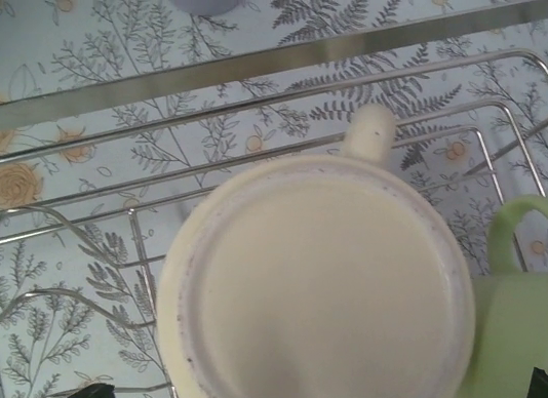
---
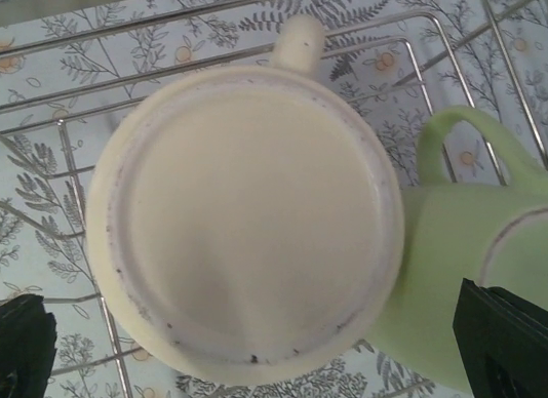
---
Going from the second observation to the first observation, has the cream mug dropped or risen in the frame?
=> Dropped
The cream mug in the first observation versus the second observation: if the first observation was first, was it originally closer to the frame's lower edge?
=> Yes
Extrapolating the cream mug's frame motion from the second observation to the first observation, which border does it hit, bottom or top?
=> Bottom
